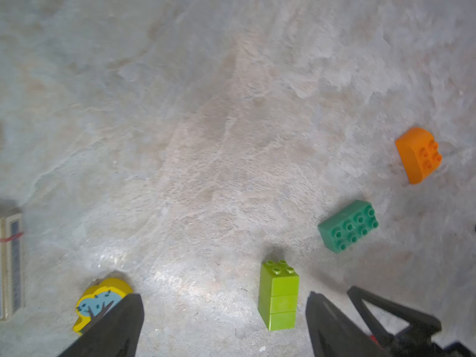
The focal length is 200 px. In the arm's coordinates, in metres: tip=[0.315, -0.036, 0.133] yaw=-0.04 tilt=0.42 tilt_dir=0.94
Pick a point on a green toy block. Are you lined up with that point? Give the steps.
Green toy block: at (353, 222)
Going straight down, the gripper lands at: (198, 225)
Error right in the picture ≈ 0.179 m
Error up in the picture ≈ -0.005 m
Picture right, in the arm's axes = (cos(yaw), sin(yaw)) = (cos(-0.04), sin(-0.04)) = (0.999, -0.040)
Picture up, in the arm's axes = (-sin(yaw), cos(yaw)) = (0.040, 0.999)
Move = error right × picture right + error up × picture up = 0.179 × (0.999, -0.040) + (-0.005) × (0.040, 0.999) = (0.179, -0.012) m
New position = tip + move = (0.315, -0.036) + (0.179, -0.012) = (0.494, -0.048) m
Distance to move = √(0.179² + (-0.012)²) = 0.179 m
Lined up (within 0.02 m)? 0.179 ≥ 0.02, so no
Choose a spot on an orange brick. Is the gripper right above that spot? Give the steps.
Orange brick: at (417, 146)
Going straight down, the gripper lands at: (198, 225)
Error right in the picture ≈ 0.262 m
Error up in the picture ≈ 0.078 m
Picture right, in the arm's axes = (cos(yaw), sin(yaw)) = (cos(-0.04), sin(-0.04)) = (0.999, -0.040)
Picture up, in the arm's axes = (-sin(yaw), cos(yaw)) = (0.040, 0.999)
Move = error right × picture right + error up × picture up = 0.262 × (0.999, -0.040) + 0.078 × (0.040, 0.999) = (0.265, 0.067) m
New position = tip + move = (0.315, -0.036) + (0.265, 0.067) = (0.580, 0.031) m
Distance to move = √(0.265² + 0.067²) = 0.273 m
Lined up (within 0.02 m)? 0.273 ≥ 0.02, so no
